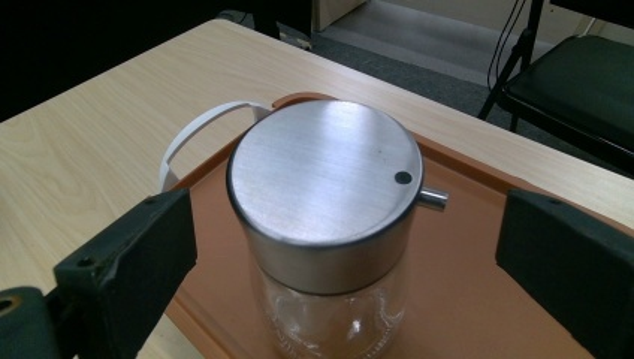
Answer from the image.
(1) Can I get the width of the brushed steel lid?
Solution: 4.5 centimetres.
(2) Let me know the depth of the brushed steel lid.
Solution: 8.1 centimetres.
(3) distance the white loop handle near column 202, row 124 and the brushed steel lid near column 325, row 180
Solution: 15.6 centimetres.
